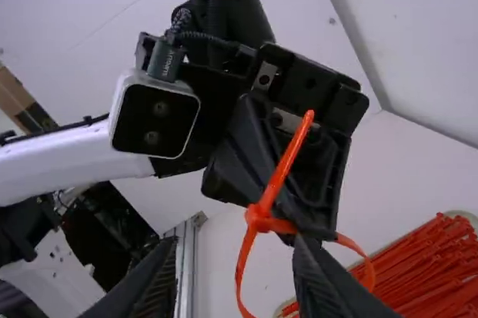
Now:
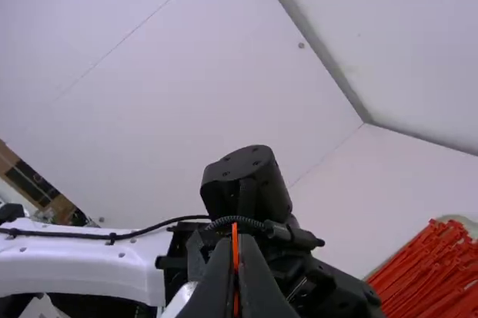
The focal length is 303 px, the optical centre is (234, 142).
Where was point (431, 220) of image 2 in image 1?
[438, 213]
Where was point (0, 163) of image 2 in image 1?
[12, 106]
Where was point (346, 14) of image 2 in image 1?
out of view
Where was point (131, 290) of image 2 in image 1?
moved
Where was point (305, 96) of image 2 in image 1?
hidden
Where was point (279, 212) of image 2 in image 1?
moved
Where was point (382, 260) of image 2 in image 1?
[383, 244]
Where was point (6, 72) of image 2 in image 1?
[28, 11]
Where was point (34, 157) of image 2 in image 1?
[49, 102]
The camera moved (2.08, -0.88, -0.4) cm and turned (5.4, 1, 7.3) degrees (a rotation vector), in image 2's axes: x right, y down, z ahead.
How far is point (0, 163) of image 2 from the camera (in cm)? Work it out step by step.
In image 1: (12, 106)
Lens distortion: small
With the camera's turn undone = (12, 106) rotated by (-5.4, -1, -7.3) degrees = (3, 163)
Parallax in x = 3 - 0 = 3 px, too small to triangulate
Depth by eye ~ 249.3 cm
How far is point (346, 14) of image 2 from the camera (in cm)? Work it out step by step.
In image 1: out of view, so can't triangulate
Depth by eye ~ 64.7 cm
